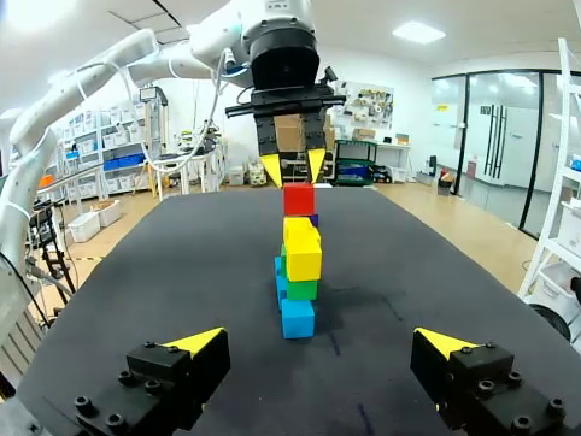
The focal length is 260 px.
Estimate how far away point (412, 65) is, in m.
3.87
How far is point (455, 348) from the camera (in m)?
0.08
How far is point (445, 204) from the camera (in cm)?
354.6
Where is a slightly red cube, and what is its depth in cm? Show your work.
Position in the image: (299, 194)
Edges: (283, 199), (314, 199)
Size in pixels = 314 − 283 = 31 px
Real size ≈ 3.1 cm
Distance = focal length × real size / size in pixels = 260 × 3.1 / 31 = 26.0 cm
